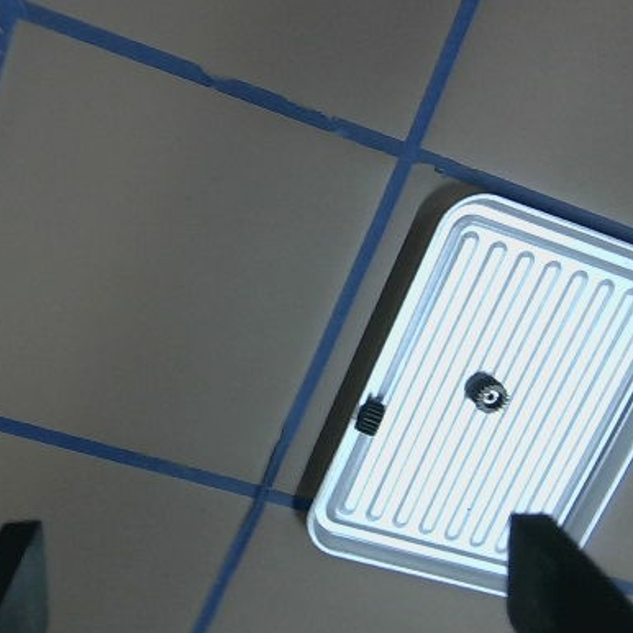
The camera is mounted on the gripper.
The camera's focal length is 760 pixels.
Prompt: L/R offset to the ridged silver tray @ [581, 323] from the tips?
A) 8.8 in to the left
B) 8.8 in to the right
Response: B)

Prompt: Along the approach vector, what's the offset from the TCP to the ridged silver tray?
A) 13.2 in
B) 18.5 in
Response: A)

